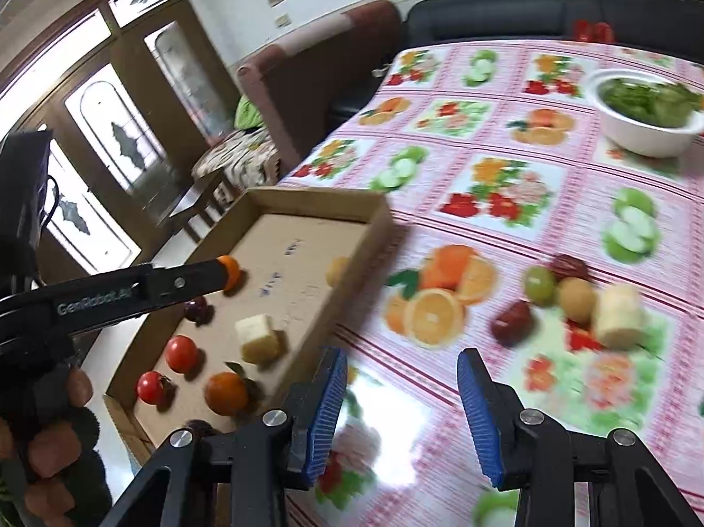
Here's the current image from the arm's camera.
Input: Which side of the frame, right or left, would you cut away to lose the orange at (433, 319) while keeping the brown round fruit at (225, 393)?
Output: right
Input: In a copy of this image mirrored left-to-right, is the orange at (433, 319) to the left or right of the brown round fruit at (225, 393)?
Output: left
